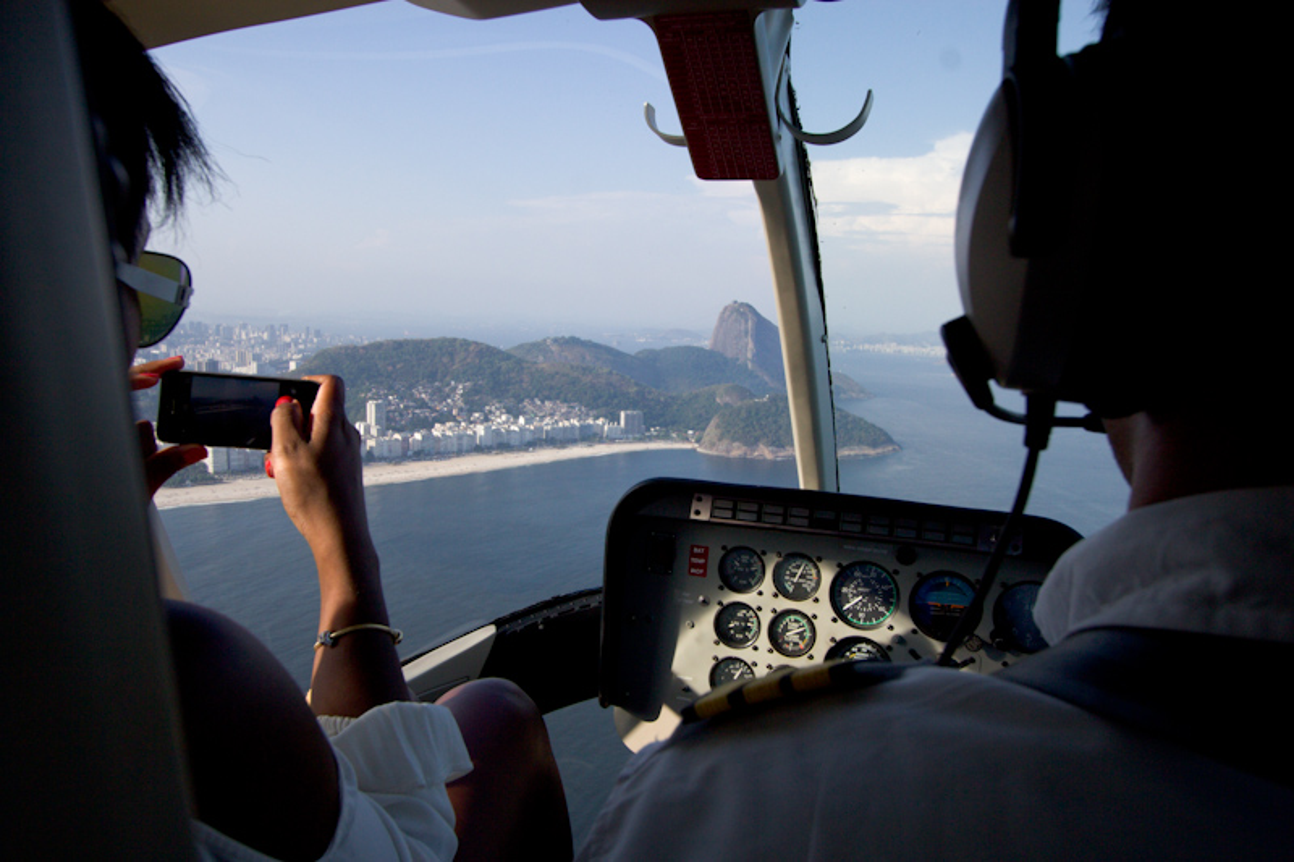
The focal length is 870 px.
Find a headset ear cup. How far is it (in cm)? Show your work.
Location: (1006, 278)
Edges: (993, 97), (1036, 388)
Span in the image = √((1036 − 993)² + (388 − 97)²) = 294 px
Real span ≈ 11.9 cm
Distance = focal length × real span / span in the image = 870 × 11.9 / 294 = 35.2 cm
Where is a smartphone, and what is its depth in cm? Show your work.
Location: (224, 408)
Edges: (157, 414), (312, 400)
Span in the image = √((312 − 157)² + (414 − 400)²) = 156 px
Real span ≈ 11.0 cm
Distance = focal length × real span / span in the image = 870 × 11.0 / 156 = 61.3 cm
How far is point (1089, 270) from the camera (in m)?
0.322
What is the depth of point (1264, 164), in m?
0.301
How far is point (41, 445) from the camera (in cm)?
22.0
